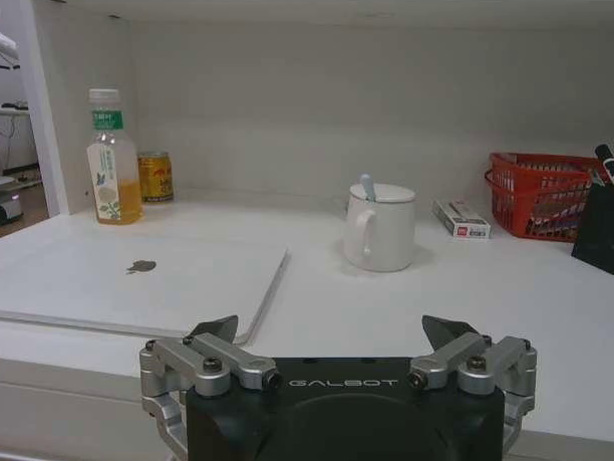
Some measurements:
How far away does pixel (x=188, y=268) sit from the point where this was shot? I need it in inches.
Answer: 18.1 inches
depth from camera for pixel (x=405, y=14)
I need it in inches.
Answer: 22.9 inches
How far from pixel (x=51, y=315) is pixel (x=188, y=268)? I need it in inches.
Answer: 5.6 inches
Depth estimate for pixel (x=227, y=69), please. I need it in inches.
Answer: 30.2 inches
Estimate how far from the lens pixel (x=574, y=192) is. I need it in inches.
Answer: 22.8 inches
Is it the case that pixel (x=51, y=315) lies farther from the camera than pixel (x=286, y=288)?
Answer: Nope
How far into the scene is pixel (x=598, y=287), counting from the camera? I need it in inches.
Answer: 18.7 inches
